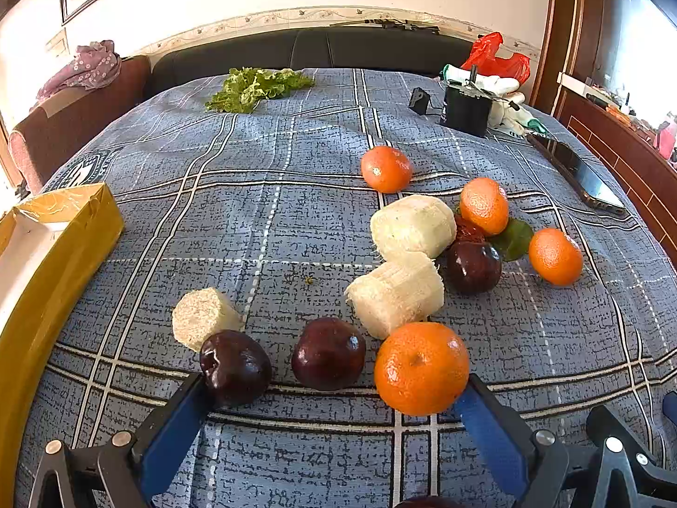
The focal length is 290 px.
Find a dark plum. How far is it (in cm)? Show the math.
Pixel: (328, 356)
Edge pixels: (315, 388), (344, 321)
Apparent size = √((344 − 315)² + (388 − 321)²) = 73 px
Real size ≈ 2.7 cm
Distance = focal length × real size ÷ apparent size = 290 × 2.7 ÷ 73 = 10.7 cm
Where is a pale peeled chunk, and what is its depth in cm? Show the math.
Pixel: (403, 291)
Edge pixels: (358, 318), (436, 270)
Apparent size = √((436 − 358)² + (318 − 270)²) = 92 px
Real size ≈ 3.8 cm
Distance = focal length × real size ÷ apparent size = 290 × 3.8 ÷ 92 = 12.0 cm
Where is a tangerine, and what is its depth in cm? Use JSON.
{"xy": [421, 368], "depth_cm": 8.8}
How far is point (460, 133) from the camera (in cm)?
22.9
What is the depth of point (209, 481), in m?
0.09
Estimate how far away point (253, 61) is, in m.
1.01
